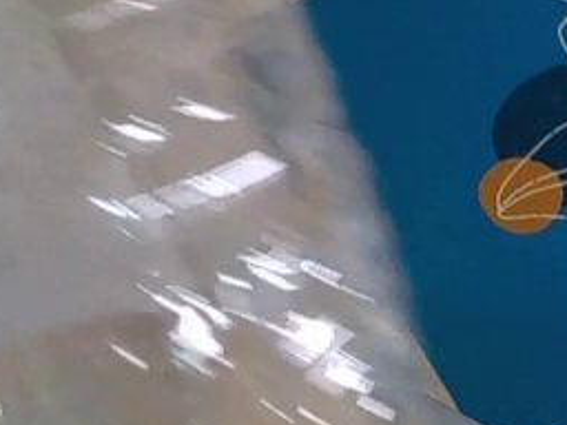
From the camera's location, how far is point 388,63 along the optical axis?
28.86 inches

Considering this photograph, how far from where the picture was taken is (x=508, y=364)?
0.76 metres

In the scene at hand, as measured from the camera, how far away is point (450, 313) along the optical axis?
762 millimetres

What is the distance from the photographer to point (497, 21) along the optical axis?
0.71 metres

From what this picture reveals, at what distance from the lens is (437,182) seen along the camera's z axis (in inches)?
29.23

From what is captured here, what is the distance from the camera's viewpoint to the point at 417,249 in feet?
2.48

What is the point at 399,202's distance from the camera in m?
0.75

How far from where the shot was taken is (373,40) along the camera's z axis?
0.73 m

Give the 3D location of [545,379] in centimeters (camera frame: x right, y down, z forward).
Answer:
(20.8, 13.5, 75.2)

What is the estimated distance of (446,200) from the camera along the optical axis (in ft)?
2.44
